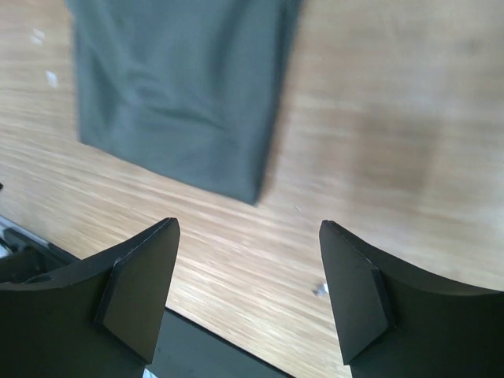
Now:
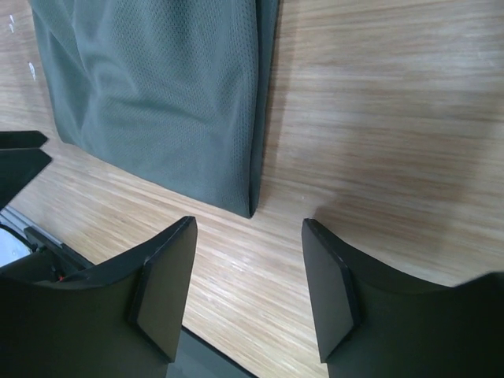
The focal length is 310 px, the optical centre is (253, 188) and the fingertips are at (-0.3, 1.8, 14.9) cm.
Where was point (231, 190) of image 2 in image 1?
[243, 182]
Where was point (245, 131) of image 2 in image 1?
[261, 135]
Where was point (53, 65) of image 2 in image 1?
[87, 78]
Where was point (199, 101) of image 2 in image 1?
[224, 115]
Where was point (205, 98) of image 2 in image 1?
[229, 113]
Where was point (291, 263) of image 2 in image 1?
[286, 243]
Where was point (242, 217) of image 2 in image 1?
[247, 205]
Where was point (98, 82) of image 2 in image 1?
[136, 94]
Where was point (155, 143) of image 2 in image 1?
[179, 145]
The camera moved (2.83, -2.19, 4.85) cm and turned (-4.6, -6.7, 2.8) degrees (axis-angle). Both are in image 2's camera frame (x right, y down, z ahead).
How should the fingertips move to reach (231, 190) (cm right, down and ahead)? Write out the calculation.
Match in image 1: (243, 182)
Lens distortion: small
Without the rotation = (243, 182) rotated by (4.6, 6.7, -2.8) degrees = (278, 157)
Shift in x = 278 - 231 = 47 px
Pixels from centre = 278 - 253 = 25 px
Depth = (focal length * move right - pixels from centre * move ahead) / shift = (310 * 2.83 - 25 * 4.85) / 47 = (877.3 - 121.25) / 47 = 756.05 / 47 = 16.1 cm
Right of the camera = (x - centre x) * depth / focal length = (231 - 253) * 16.1 / 310 = -1.1 cm
Down from the camera = (y - centre y) * depth / focal length = (190 - 188) * 16.1 / 310 = 0.1 cm
Offset = (right, down, depth) - fingertips = (-1.1, 0.1, 16.1) - (-0.3, 1.8, 14.9) = (-0.8, -1.7, 1.2) cm
Would closing now pinch that exact spot? no
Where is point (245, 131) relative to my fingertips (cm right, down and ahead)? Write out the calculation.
Match in image 1: (261, 135)
Lens distortion: small
Without the rotation = (261, 135) rotated by (4.6, 6.7, -2.8) degrees = (295, 107)
Shift in x = 295 - 245 = 50 px
Pixels from centre = 295 - 253 = 42 px
Depth = (focal length * move right - pixels from centre * move ahead) / shift = (310 * 2.83 - 42 * 4.85) / 50 = (877.3 - 203.7) / 50 = 673.6 / 50 = 13.5 cm
Right of the camera = (x - centre x) * depth / focal length = (245 - 253) * 13.5 / 310 = -0.3 cm
Down from the camera = (y - centre y) * depth / focal length = (131 - 188) * 13.5 / 310 = -2.5 cm
Offset = (right, down, depth) - fingertips = (-0.3, -2.5, 13.5) - (-0.3, 1.8, 14.9) = (0.0, -4.3, -1.4) cm
Would closing now pinch that exact spot? no
